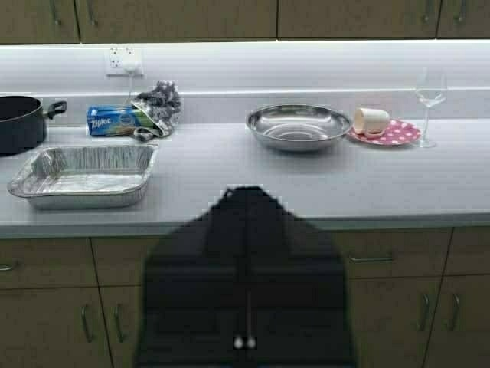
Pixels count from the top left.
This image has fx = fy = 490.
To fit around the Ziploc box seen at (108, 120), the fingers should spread 0.086m.
